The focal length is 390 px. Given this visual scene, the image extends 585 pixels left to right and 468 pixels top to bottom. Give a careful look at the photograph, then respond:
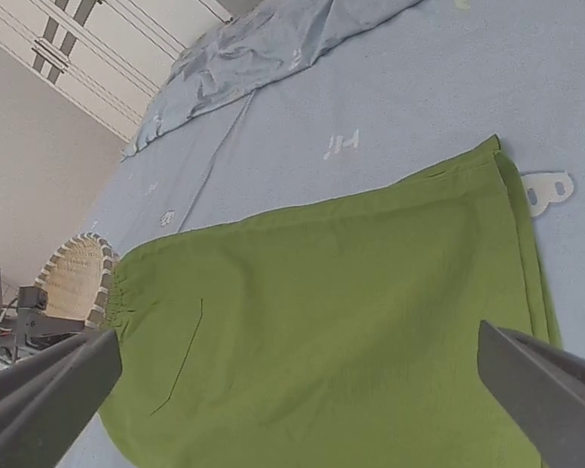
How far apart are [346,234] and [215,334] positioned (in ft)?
0.501

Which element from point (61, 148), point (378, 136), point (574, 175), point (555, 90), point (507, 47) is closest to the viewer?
point (574, 175)

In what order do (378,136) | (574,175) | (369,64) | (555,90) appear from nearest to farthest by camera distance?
1. (574,175)
2. (555,90)
3. (378,136)
4. (369,64)

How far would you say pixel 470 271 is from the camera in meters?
0.236

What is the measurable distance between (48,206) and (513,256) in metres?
3.374

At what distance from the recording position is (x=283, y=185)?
0.471 m

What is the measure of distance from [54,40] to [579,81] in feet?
7.513

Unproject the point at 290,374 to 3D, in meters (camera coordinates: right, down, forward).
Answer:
(-0.001, 0.098, 0.273)

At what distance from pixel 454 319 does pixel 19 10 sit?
2355mm

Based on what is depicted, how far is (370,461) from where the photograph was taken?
0.703 feet

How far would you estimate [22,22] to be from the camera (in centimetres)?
165.2

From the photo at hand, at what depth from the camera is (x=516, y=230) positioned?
229 millimetres

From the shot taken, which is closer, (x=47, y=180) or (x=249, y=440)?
(x=249, y=440)

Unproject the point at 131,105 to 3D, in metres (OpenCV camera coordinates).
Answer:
(-0.946, -0.719, 2.083)

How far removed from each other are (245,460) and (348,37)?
548 millimetres

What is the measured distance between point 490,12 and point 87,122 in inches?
124.28

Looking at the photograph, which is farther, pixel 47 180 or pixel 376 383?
pixel 47 180

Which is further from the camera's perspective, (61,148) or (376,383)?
(61,148)

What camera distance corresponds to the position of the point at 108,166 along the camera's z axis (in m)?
2.924

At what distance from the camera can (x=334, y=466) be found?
0.224 m

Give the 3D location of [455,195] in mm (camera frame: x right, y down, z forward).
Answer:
(110, -23, 254)

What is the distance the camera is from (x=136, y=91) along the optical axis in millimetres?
1928

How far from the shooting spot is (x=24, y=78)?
2.538 m
